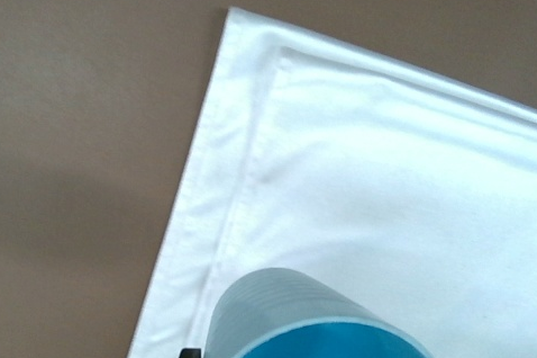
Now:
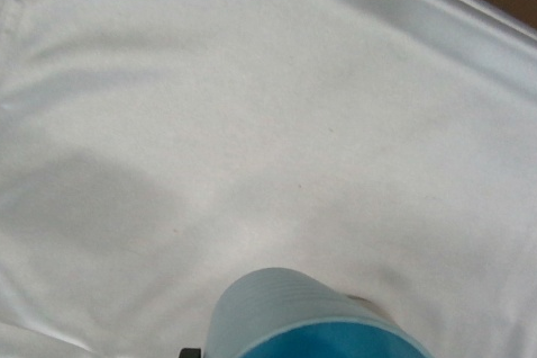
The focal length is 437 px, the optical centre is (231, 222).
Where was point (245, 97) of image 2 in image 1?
[435, 251]
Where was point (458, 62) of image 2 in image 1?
out of view
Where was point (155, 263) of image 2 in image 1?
out of view
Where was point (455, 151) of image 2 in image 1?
out of view
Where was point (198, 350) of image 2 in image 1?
on the gripper
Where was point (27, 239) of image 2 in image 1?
out of view
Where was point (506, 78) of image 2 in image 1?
out of view
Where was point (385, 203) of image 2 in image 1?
out of view
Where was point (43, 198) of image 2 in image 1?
out of view
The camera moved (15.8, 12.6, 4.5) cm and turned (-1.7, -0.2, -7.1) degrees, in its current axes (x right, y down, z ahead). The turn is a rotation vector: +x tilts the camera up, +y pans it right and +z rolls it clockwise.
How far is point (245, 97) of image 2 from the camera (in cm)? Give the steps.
Match in image 1: (435, 251)
Lens distortion: small
With the camera's turn undone = (435, 251) rotated by (1.7, 0.2, 7.1) degrees = (432, 263)
Disparity in x = 432 - 245 = 187 px
Pixels from centre = 432 - 231 = 201 px
Depth = (focal length * move right - pixels from centre * move ahead) / disparity = (437 * 15.8 - 201 * 4.5) / 187 = (6904.6 - 904.5) / 187 = 6000.1 / 187 = 32.1 cm
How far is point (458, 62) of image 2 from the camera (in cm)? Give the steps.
Match in image 1: out of view, so can't triangulate
Depth: about 32.0 cm
